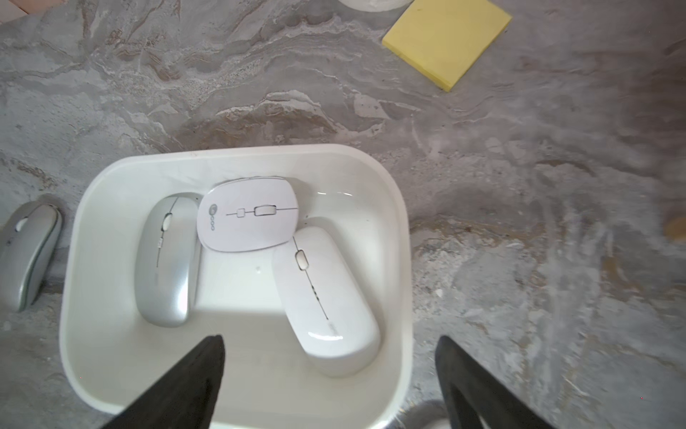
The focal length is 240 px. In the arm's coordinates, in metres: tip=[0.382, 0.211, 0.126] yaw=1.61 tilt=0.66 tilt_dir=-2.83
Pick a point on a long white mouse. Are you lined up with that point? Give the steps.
Long white mouse: pixel (327, 301)
Going straight down, the gripper lands at: (353, 305)
Error right in the image ≈ -0.020 m
Error up in the image ≈ 0.002 m
Image right, in the arm's axes = (cos(yaw), sin(yaw)) = (cos(1.61), sin(1.61)) = (-0.039, 0.999)
Image up, in the arm's axes = (-sin(yaw), cos(yaw)) = (-0.999, -0.039)
Move = error right × image right + error up × image up = -0.020 × (-0.039, 0.999) + 0.002 × (-0.999, -0.039) = (-0.001, -0.020) m
Target = tip + move = (0.382, 0.211) + (-0.001, -0.020) = (0.381, 0.191) m
Length of the move = √((-0.001)² + (-0.020)²) = 0.02002 m
Lined up (within 0.02 m)? 0.02002 ≥ 0.02, so no
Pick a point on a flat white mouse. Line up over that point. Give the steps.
Flat white mouse: pixel (248, 215)
Going straight down, the gripper lands at: (353, 305)
Error right in the image ≈ -0.086 m
Error up in the image ≈ 0.063 m
Image right, in the arm's axes = (cos(yaw), sin(yaw)) = (cos(1.61), sin(1.61)) = (-0.039, 0.999)
Image up, in the arm's axes = (-sin(yaw), cos(yaw)) = (-0.999, -0.039)
Move = error right × image right + error up × image up = -0.086 × (-0.039, 0.999) + 0.063 × (-0.999, -0.039) = (-0.060, -0.088) m
Target = tip + move = (0.382, 0.211) + (-0.060, -0.088) = (0.322, 0.123) m
Length of the move = √((-0.060)² + (-0.088)²) = 0.107 m
Lined up to begin with (within 0.02 m)? 0.107 ≥ 0.02, so no
